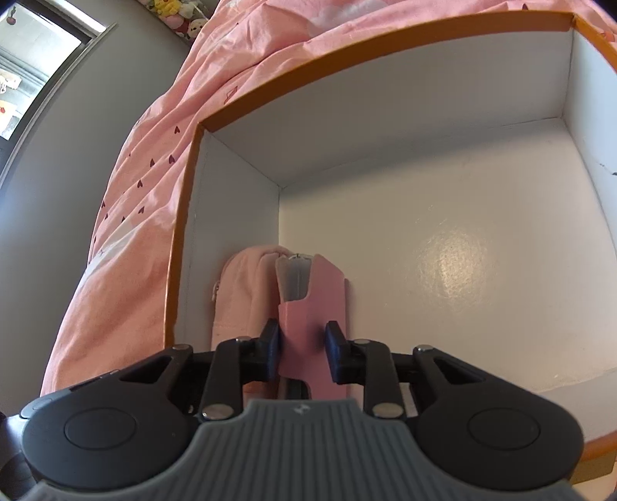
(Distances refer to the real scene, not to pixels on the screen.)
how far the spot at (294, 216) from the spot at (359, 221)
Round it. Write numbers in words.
six centimetres
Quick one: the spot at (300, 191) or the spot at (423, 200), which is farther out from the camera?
the spot at (300, 191)
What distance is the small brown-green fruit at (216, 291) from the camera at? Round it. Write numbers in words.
can't see any small brown-green fruit
